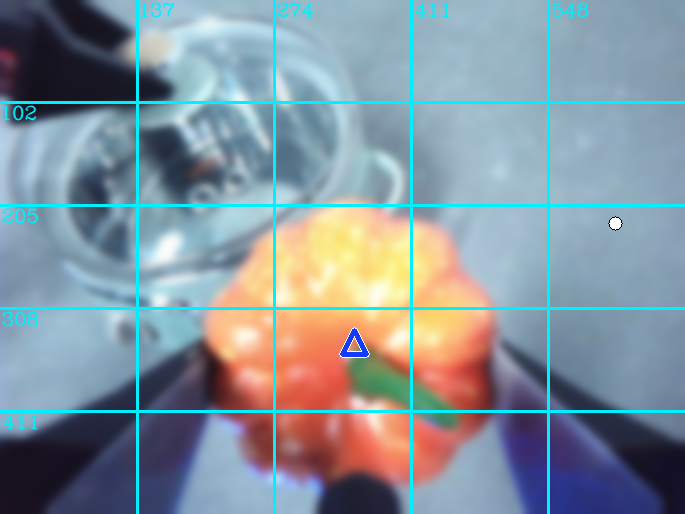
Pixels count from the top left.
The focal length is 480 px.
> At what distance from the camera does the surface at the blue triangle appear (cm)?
10.8 cm
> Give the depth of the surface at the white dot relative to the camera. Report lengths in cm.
42.8 cm
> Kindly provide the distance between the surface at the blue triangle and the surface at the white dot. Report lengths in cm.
39.9 cm
